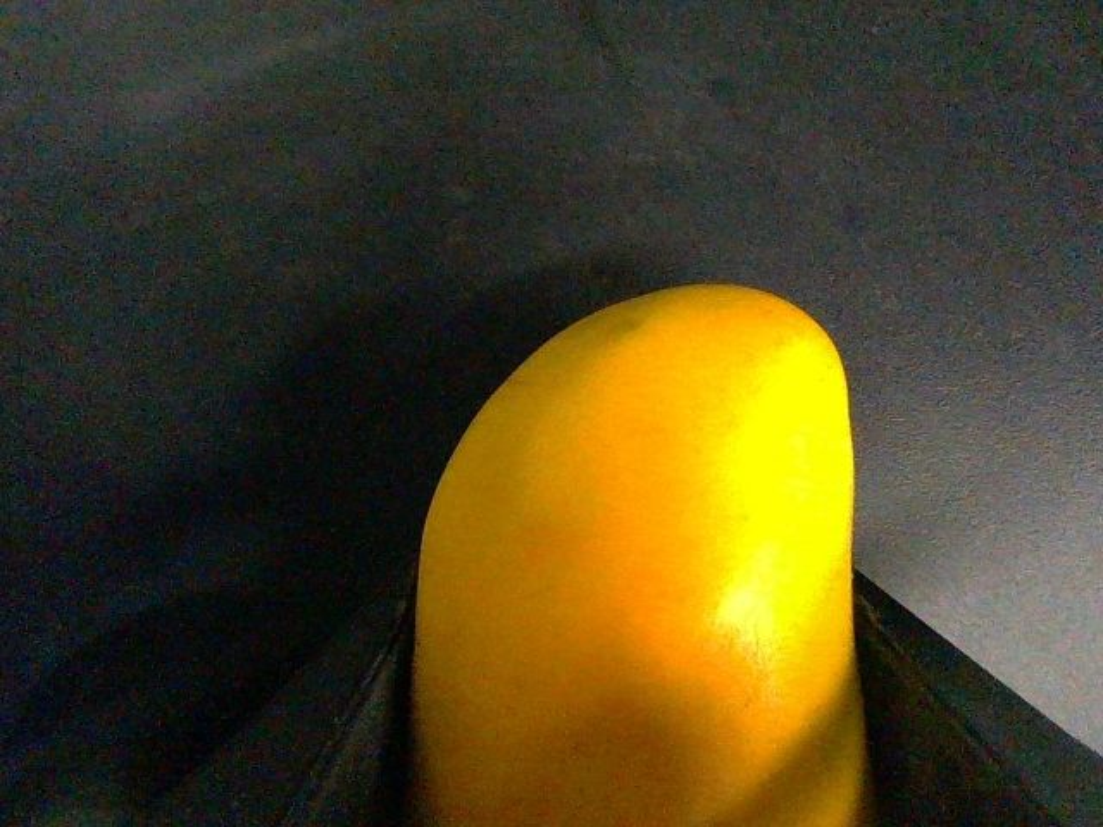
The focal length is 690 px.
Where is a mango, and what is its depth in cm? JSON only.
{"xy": [638, 571], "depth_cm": 6.7}
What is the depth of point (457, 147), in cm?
14.5
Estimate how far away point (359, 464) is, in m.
0.137
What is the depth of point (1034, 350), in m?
0.135
